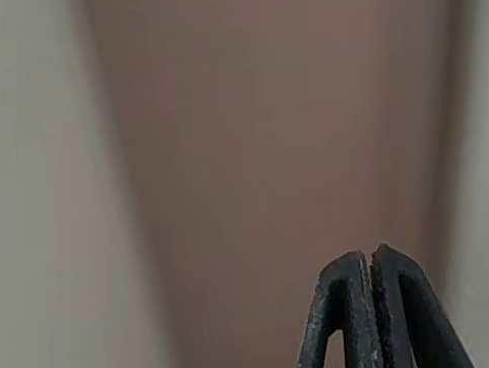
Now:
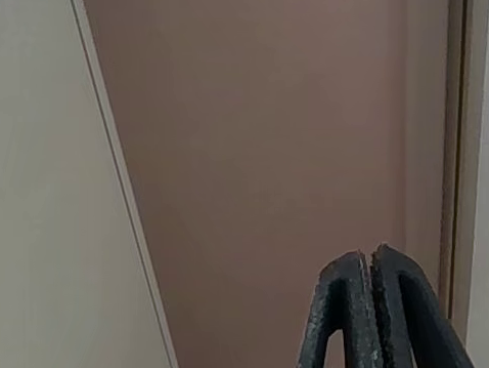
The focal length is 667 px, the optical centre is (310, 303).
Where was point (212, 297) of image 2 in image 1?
[196, 257]
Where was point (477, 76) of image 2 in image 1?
[473, 39]
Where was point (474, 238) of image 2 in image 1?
[463, 206]
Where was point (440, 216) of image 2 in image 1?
[430, 182]
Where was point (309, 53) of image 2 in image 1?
[299, 8]
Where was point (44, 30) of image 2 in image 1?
out of view
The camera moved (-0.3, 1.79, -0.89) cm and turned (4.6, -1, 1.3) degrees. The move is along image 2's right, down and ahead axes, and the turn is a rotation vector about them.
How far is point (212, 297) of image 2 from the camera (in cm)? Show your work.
Match in image 1: (196, 257)
Lens distortion: small
With the camera's turn undone = (196, 257) rotated by (-4.6, 1, -1.3) degrees = (208, 313)
Disparity in y = 313 − 297 = 16 px
Pixels from centre = 313 − 303 = 10 px
Depth = (focal length × move down − pixels from centre × move ahead) ÷ disparity = (667 × 1.79 − 10 × (-0.89)) ÷ 16 = (1193.93 − (-8.9)) ÷ 16 = 1202.83 ÷ 16 = 75.2 cm
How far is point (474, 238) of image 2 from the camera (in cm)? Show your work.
Match in image 1: (463, 206)
Lens distortion: small
With the camera's turn undone = (463, 206) rotated by (-4.6, 1, -1.3) degrees = (472, 256)
Disparity in y = 256 − 238 = 18 px
Pixels from centre = 256 − 303 = -47 px
Depth = (focal length × move down − pixels from centre × move ahead) ÷ disparity = (667 × 1.79 − (-47) × (-0.89)) ÷ 18 = (1193.93 − 41.83) ÷ 18 = 1152.1 ÷ 18 = 64.0 cm
